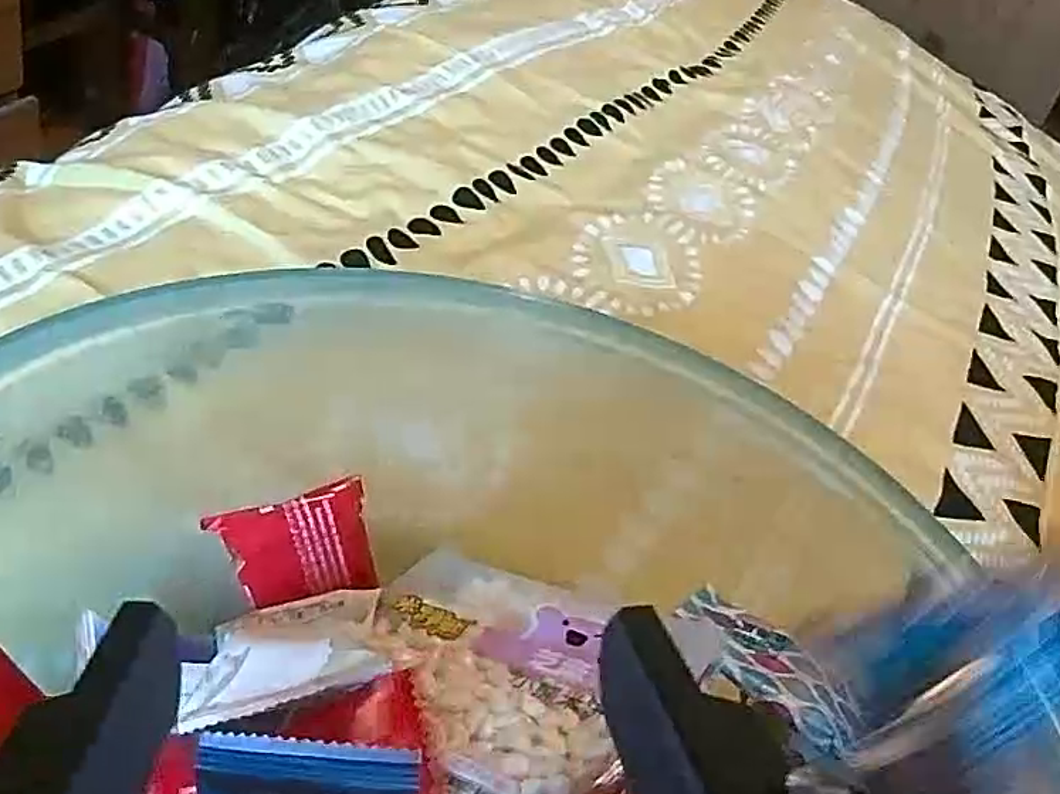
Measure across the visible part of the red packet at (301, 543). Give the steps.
True span ≈ 4.0 cm
Edge pixels: (232, 557), (366, 531)
Span in the image = √((366 - 232)² + (557 - 531)²) = 136 px
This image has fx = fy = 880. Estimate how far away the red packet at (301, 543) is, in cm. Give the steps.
Distance from the camera = focal length · true span / span in the image = 880 · 4.0 / 136 = 25.9 cm
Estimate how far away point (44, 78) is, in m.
1.188
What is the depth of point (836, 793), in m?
0.071
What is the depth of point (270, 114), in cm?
48.1
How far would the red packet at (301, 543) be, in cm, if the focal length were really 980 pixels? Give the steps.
Distance from the camera = focal length · true span / span in the image = 980 · 4.0 / 136 = 28.8 cm
